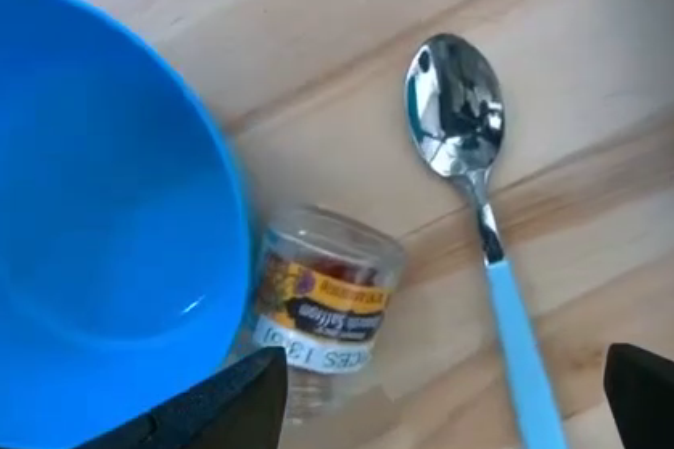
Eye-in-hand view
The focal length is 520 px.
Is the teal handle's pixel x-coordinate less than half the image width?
No
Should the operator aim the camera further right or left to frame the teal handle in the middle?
Right
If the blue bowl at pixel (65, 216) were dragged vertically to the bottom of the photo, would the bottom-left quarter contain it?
Yes
